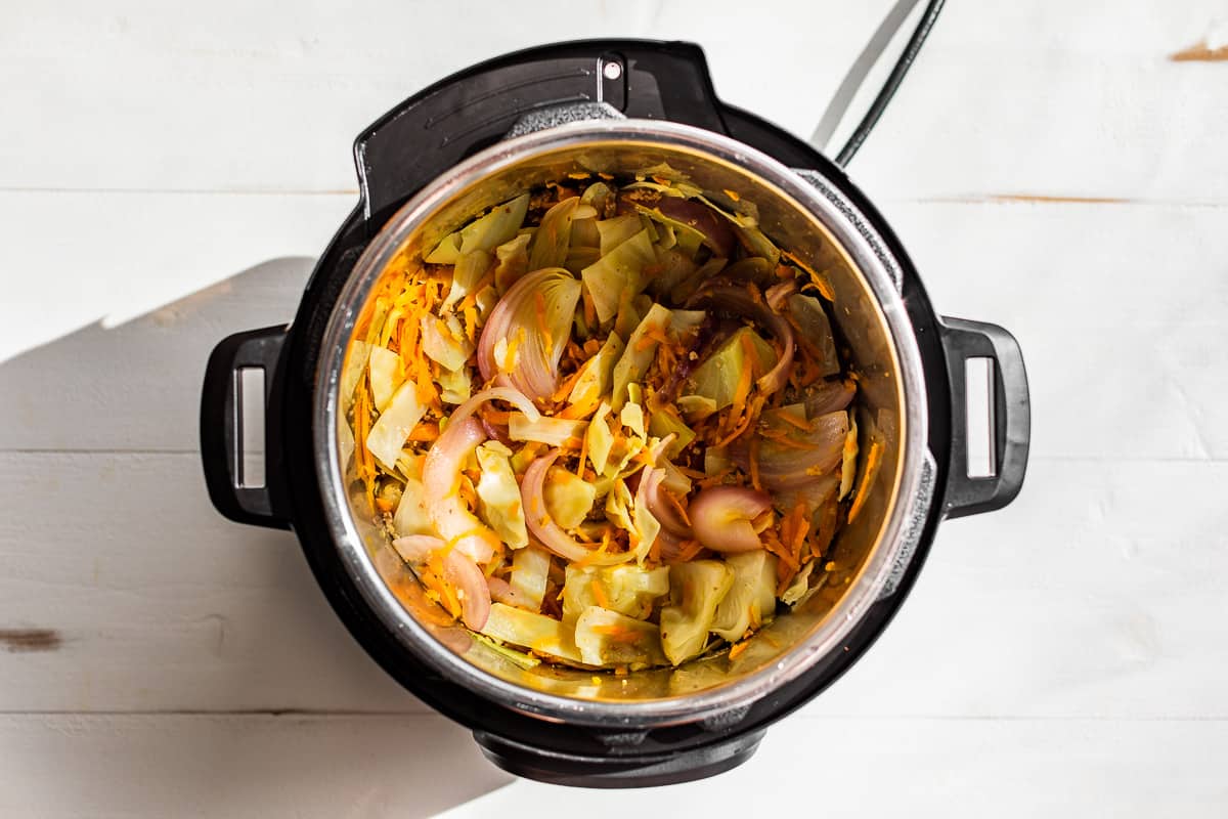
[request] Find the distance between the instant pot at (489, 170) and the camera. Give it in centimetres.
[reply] Roughly 52.1 cm.
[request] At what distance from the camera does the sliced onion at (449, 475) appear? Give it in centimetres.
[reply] Looks like 58.9 cm.
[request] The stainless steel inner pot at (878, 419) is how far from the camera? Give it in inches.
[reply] That's 22.0 in.
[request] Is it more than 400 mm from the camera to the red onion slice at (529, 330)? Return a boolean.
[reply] true
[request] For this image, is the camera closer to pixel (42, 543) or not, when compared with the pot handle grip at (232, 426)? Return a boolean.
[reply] false
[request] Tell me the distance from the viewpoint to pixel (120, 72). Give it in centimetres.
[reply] Roughly 66.0 cm from the viewpoint.
